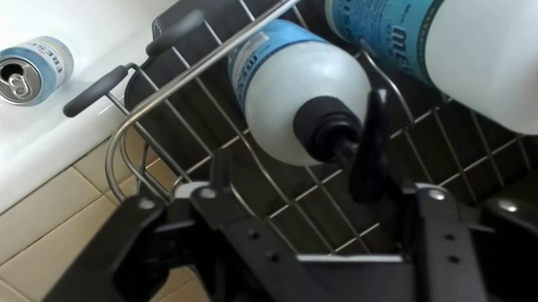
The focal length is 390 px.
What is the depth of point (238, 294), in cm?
8.8
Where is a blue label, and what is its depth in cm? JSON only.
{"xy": [281, 35], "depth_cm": 22.2}
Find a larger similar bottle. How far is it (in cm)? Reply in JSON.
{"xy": [476, 37], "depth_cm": 15.6}
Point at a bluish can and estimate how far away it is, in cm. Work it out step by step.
Pixel: (30, 69)
Edges: (20, 44), (42, 102)
Apparent span = sqrt((42 - 20)**2 + (102 - 44)**2) = 62 px
Actual span ~ 6.5 cm
Depth = focal length * actual span / apparent span = 390 * 6.5 / 62 = 40.9 cm
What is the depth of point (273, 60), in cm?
19.9
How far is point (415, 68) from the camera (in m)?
0.196
